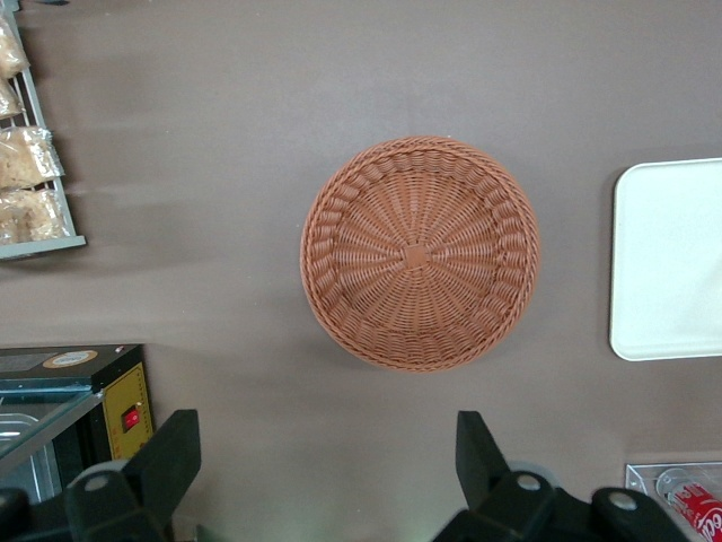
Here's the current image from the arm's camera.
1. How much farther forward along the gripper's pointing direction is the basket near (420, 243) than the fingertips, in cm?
41.9
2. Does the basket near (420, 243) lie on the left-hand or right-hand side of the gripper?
right
